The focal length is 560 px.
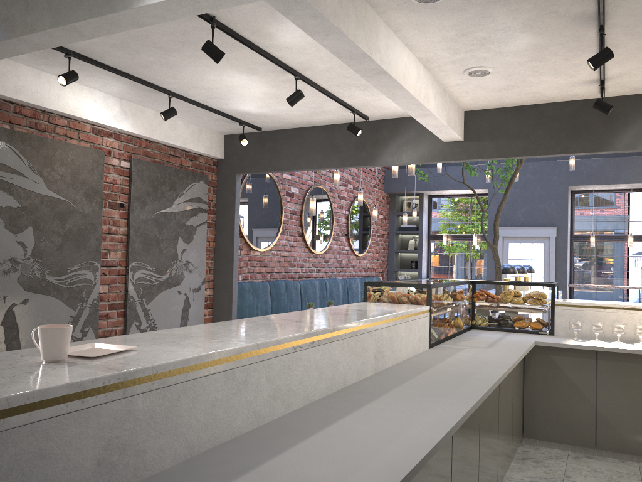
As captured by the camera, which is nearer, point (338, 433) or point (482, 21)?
point (338, 433)

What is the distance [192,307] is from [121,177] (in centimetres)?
177

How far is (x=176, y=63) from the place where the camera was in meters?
4.46

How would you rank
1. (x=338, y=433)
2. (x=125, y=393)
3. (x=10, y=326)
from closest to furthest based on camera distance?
(x=125, y=393)
(x=338, y=433)
(x=10, y=326)

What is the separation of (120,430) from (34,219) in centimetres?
392

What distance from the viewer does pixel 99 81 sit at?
4993 millimetres

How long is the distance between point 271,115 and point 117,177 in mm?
1729

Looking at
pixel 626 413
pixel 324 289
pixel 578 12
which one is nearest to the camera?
pixel 578 12

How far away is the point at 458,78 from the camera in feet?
15.3

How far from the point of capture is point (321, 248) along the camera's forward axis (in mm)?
9602

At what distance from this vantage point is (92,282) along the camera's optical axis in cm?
529

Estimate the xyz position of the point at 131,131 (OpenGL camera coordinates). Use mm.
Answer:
(-1919, 1164, -5644)

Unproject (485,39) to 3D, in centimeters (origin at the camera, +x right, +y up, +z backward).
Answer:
(114, 143, -383)

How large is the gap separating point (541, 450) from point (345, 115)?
369 cm

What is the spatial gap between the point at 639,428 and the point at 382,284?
2.21 metres

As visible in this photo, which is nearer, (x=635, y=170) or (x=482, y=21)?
(x=482, y=21)

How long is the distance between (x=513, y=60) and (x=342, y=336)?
2803 millimetres

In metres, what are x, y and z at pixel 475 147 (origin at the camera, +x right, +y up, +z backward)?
(1.55, 0.99, -5.58)

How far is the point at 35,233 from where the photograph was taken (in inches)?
187

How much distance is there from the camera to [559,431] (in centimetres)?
439

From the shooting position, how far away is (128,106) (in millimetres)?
5594

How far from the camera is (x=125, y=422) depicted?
1425mm

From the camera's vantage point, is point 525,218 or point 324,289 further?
point 525,218
